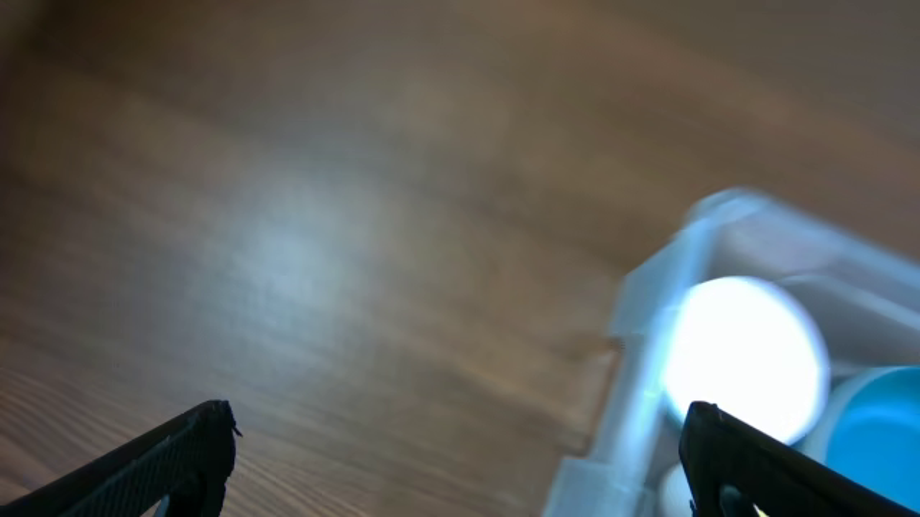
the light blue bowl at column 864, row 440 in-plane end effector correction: Right: 31.5 cm, down: 21.3 cm.
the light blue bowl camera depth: 36.0 cm.
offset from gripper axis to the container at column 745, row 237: Right: 19.0 cm, down: 5.1 cm.
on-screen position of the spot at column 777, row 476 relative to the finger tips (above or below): Below.
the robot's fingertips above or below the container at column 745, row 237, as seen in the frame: Below.
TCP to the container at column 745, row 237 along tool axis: 21.4 cm.
